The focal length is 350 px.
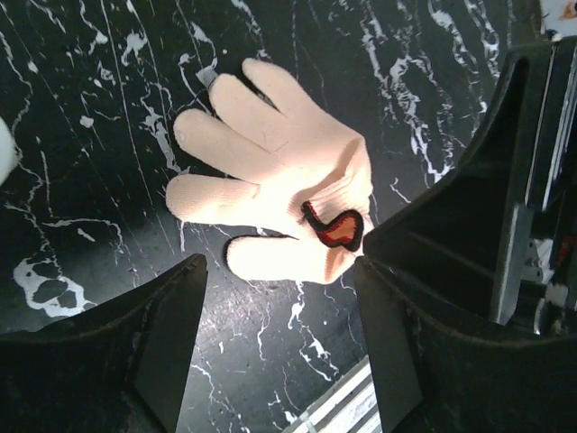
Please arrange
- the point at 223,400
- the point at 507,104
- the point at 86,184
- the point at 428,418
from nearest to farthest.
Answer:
the point at 428,418 < the point at 507,104 < the point at 86,184 < the point at 223,400

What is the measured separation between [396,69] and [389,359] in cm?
27.8

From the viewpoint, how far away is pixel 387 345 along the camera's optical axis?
10.3 cm

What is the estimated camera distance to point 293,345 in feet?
0.891

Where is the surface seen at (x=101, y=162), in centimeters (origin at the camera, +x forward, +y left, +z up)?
(20.4, 10.5, 3.3)

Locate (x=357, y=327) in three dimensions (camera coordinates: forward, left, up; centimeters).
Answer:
(30.1, -6.5, -9.1)

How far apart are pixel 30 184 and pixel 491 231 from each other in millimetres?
225

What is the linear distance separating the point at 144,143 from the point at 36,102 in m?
0.058

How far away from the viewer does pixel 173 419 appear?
0.107 m

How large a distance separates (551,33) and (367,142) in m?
0.340

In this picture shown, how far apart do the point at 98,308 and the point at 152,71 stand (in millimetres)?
172

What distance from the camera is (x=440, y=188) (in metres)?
0.146

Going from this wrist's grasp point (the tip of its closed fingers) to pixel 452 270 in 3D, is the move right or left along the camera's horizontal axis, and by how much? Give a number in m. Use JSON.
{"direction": "right", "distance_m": 0.076}

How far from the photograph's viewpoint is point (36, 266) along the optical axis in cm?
19.2

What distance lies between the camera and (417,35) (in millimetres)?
319

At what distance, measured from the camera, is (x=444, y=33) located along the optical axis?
13.17 inches

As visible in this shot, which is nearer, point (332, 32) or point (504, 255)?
point (504, 255)

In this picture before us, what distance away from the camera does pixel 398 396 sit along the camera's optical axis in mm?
94

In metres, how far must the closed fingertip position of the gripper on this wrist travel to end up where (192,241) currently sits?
0.100

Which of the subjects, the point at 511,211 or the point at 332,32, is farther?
the point at 332,32

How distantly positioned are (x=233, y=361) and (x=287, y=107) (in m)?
0.184

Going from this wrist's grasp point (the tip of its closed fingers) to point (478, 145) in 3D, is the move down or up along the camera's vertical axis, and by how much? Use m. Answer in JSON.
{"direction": "up", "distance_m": 0.044}

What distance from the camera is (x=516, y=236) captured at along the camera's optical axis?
11.8 centimetres

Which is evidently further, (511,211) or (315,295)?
(315,295)

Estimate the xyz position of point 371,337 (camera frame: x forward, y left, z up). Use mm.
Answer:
(122, -31, -41)

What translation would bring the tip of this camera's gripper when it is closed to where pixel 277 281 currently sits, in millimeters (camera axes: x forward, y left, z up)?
(113, 3, -27)

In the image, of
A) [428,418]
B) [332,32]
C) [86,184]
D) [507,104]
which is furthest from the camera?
[332,32]
